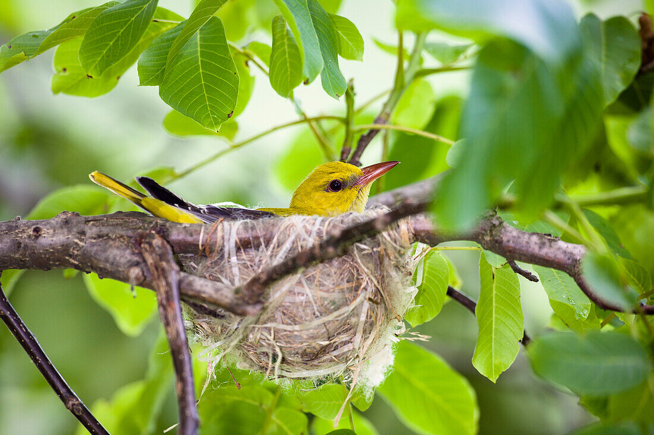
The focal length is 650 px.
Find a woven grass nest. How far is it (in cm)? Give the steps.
Position in the image: (311, 304)
Opposite edges: (188, 318), (413, 292)
Span in pixels = √((413 − 188)² + (318 − 292)²) = 226 px
Real span ≈ 14.6 cm
Distance = focal length × real span / span in pixels = 650 × 14.6 / 226 = 42.0 cm
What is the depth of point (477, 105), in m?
0.23
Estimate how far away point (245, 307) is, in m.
0.32
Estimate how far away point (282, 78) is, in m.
0.36
